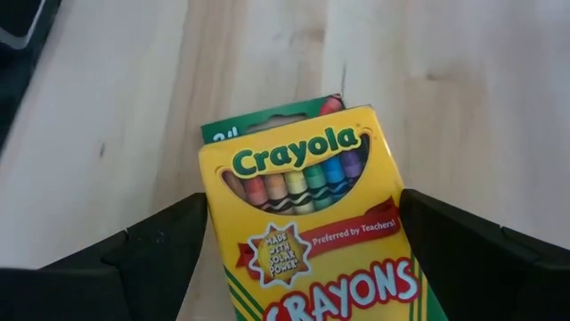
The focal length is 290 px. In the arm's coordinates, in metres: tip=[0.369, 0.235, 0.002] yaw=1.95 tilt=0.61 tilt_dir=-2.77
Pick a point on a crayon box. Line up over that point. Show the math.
Crayon box: at (306, 222)
Where the gripper would land: (311, 208)
Error right in the picture ≈ -0.002 m
Error up in the picture ≈ -0.006 m
Picture right, in the arm's axes = (cos(yaw), sin(yaw)) = (cos(1.95), sin(1.95)) = (-0.370, 0.929)
Picture up, in the arm's axes = (-sin(yaw), cos(yaw)) = (-0.929, -0.370)
Move = error right × picture right + error up × picture up = -0.002 × (-0.370, 0.929) + (-0.006) × (-0.929, -0.370) = (0.006, 0.000) m
Goal = tip + move = (0.369, 0.235) + (0.006, 0.000) = (0.375, 0.235) m
Length of the move = √(0.006² + 0.000²) = 0.006 m
Lined up before moving (within 0.02 m)? 0.006 < 0.02, so yes
